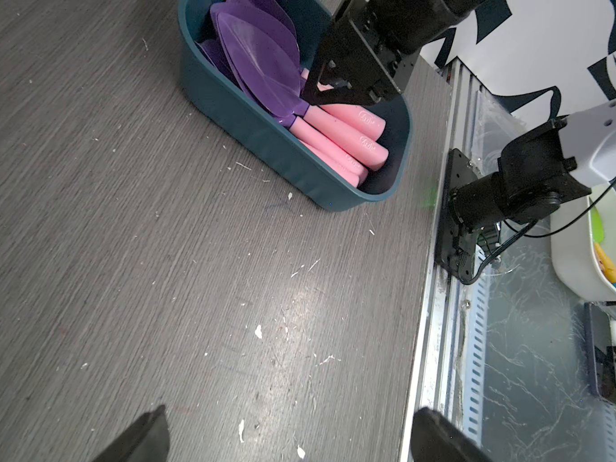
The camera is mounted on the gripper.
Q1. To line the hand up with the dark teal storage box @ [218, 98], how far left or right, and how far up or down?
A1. The move is 2.2 in to the left and 3.4 in up.

